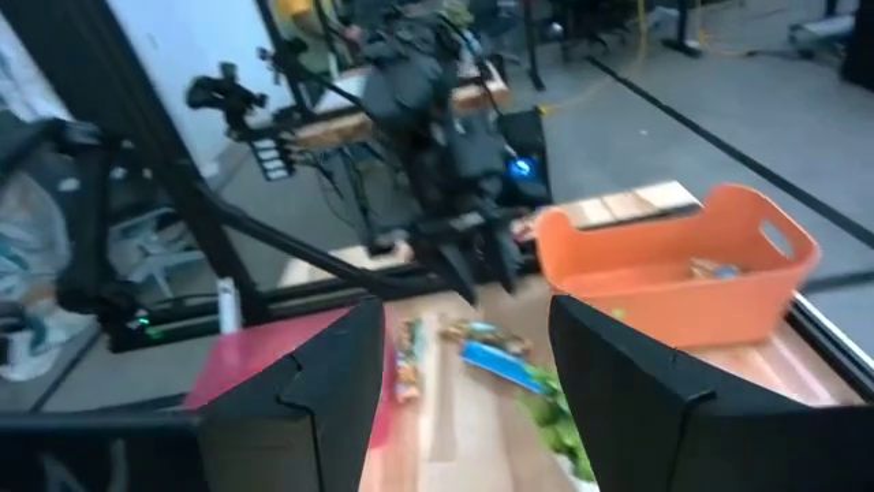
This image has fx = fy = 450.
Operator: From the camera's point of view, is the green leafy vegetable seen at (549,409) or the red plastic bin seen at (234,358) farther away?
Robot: the red plastic bin
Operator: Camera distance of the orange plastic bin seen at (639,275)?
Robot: 629 millimeters
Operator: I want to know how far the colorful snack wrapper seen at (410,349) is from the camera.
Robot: 599 millimeters
